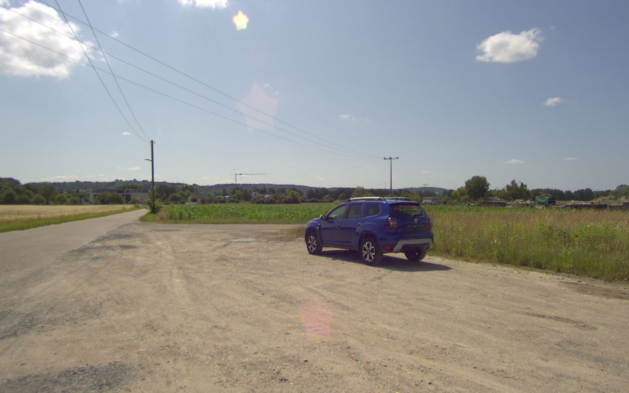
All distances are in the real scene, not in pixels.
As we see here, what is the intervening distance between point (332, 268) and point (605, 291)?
16.5 feet

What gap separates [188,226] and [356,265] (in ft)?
47.4

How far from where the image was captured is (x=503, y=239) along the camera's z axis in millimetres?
10340

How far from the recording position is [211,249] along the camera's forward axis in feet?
38.4

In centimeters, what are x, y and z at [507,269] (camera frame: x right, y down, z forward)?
(449, 163, 887)

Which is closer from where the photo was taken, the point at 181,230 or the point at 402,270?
the point at 402,270

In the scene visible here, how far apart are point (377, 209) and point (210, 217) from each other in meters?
18.4

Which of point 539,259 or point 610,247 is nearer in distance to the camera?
point 610,247

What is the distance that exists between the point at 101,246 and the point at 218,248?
381 centimetres

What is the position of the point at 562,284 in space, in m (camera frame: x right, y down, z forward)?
(4.79, 1.64, 7.39)

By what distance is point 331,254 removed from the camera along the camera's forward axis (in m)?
11.0

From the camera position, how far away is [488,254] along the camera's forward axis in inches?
415

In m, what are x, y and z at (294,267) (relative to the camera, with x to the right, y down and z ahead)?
(-0.44, 1.54, 8.37)

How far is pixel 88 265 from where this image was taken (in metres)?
8.42

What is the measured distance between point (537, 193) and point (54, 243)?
7405 centimetres

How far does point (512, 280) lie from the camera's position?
7.43 meters

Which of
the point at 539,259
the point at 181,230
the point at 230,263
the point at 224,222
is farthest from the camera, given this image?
the point at 224,222

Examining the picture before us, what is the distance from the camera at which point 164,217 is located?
89.4ft

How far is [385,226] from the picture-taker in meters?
9.05

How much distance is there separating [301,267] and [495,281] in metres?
3.94

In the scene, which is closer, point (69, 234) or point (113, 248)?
point (113, 248)

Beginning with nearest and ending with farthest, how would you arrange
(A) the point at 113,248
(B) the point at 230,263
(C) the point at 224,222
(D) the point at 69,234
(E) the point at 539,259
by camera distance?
1. (B) the point at 230,263
2. (E) the point at 539,259
3. (A) the point at 113,248
4. (D) the point at 69,234
5. (C) the point at 224,222

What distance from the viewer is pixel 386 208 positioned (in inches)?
367
